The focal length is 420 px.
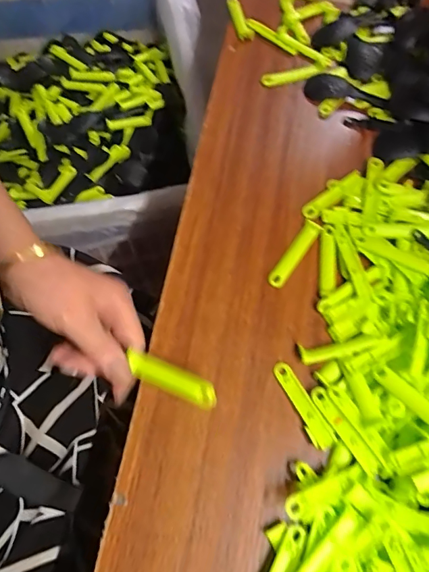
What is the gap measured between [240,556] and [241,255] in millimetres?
248

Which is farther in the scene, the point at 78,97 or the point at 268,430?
the point at 78,97

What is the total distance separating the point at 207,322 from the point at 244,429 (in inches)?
3.82

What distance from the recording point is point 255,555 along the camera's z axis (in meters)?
0.312

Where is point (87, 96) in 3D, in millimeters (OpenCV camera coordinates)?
(-241, -361, 825)

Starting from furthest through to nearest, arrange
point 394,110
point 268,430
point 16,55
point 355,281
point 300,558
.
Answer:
point 16,55, point 394,110, point 355,281, point 268,430, point 300,558

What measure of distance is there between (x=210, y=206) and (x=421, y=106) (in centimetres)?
26.3

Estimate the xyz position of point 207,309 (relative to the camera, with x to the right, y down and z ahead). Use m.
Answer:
(-0.006, 0.022, 0.386)

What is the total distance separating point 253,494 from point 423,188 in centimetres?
33.9

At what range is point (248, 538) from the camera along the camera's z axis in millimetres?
315

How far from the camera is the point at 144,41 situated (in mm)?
1022

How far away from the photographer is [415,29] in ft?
1.645

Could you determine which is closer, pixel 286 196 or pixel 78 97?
pixel 286 196

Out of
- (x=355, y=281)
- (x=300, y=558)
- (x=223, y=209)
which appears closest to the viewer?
(x=300, y=558)

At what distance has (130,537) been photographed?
1.041ft

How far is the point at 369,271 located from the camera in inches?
15.57

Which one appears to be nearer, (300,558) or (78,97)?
(300,558)

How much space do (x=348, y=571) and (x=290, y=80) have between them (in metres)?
0.491

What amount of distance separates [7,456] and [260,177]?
1.125 ft

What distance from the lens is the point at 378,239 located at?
404mm

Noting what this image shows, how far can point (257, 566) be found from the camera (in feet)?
1.015

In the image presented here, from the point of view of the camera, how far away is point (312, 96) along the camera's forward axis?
490mm

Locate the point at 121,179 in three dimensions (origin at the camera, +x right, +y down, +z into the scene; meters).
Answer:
(-0.167, -0.195, 0.784)
